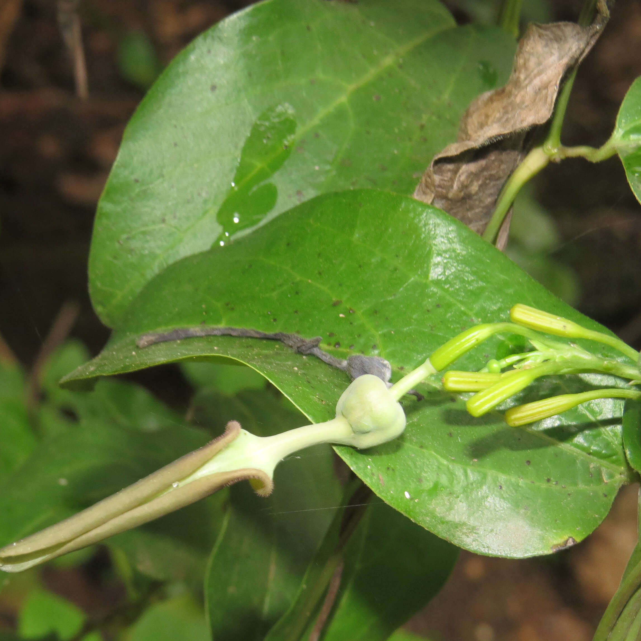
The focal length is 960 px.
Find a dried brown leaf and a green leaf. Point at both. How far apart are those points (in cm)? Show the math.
Dried brown leaf: at (504, 121), depth ≈ 15.8 cm
Green leaf: at (403, 323), depth ≈ 13.9 cm
Difference across the image ≈ 3.7 cm
Depth difference = 15.8 - 13.9 = 1.9 cm
Distance = √(difference across the image² + depth difference²) = √(3.7² + 1.9²) = 4.2 cm
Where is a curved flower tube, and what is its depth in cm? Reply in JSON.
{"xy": [214, 472], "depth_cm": 12.0}
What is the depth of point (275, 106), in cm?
17.1
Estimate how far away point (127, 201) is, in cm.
16.8
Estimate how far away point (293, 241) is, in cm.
14.7
